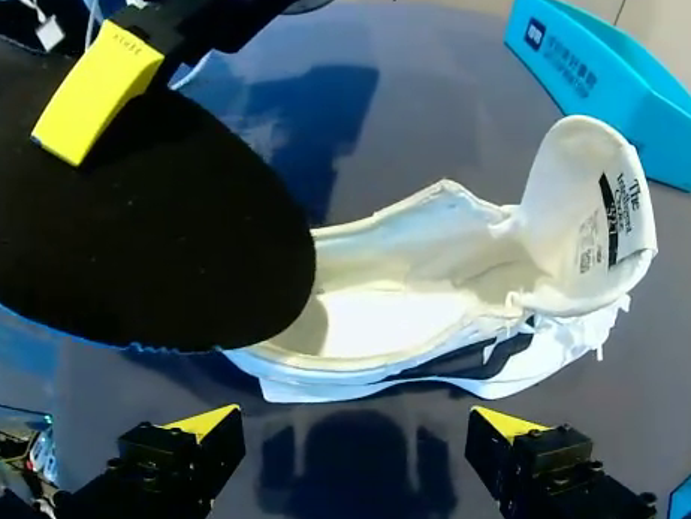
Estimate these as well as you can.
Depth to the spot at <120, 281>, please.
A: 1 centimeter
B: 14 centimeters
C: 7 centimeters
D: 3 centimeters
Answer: C: 7 centimeters
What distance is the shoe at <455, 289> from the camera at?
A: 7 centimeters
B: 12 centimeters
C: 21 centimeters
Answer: C: 21 centimeters
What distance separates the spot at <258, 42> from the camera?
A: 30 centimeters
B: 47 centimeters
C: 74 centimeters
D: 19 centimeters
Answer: B: 47 centimeters
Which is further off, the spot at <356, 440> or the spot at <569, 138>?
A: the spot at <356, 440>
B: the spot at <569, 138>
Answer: A: the spot at <356, 440>
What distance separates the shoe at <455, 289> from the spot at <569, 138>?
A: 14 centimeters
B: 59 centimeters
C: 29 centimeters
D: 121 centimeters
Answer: A: 14 centimeters
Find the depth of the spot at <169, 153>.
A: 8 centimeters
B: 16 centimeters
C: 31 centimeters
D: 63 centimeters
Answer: A: 8 centimeters
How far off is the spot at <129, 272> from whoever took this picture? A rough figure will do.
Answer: 7 centimeters
